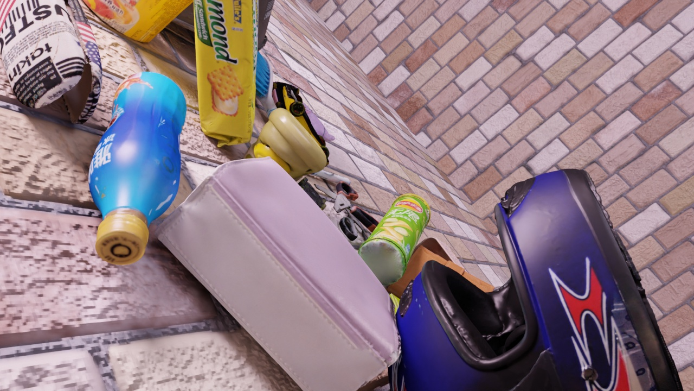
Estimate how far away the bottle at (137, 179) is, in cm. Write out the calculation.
Edges: (143, 71), (125, 264)
Real span parallel to the image plane ≈ 15.5 cm
Apparent span = sqrt((143 - 125)^2 + (264 - 71)^2) = 194 px
Focal length ≈ 500 px
Distance = focal length * real span / apparent span = 500 * 15.5 / 194 = 39.9 cm
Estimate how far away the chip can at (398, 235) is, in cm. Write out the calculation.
Edges: (426, 201), (373, 272)
Real span parallel to the image plane ≈ 13.7 cm
Apparent span = sqrt((426 - 373)^2 + (272 - 201)^2) = 89 px
Distance = focal length * real span / apparent span = 500 * 13.7 / 89 = 77.0 cm
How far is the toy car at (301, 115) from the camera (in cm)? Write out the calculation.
Edges: (283, 83), (326, 166)
Real span parallel to the image plane ≈ 15.8 cm
Apparent span = sqrt((326 - 283)^2 + (166 - 83)^2) = 93 px
Distance = focal length * real span / apparent span = 500 * 15.8 / 93 = 84.9 cm
